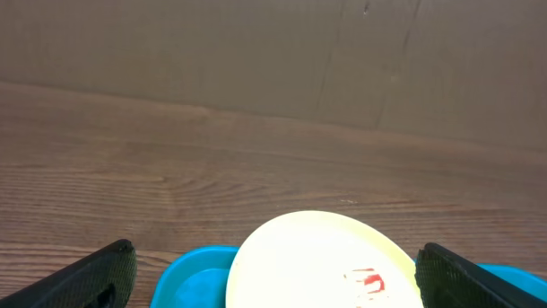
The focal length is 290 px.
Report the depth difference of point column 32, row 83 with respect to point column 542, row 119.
about -10.7 centimeters

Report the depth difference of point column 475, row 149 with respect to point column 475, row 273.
about 58.4 centimeters

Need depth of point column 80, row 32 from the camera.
about 53.6 centimeters

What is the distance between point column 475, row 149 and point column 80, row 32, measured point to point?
about 85.5 centimeters

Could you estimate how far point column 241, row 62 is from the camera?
about 57.7 centimeters

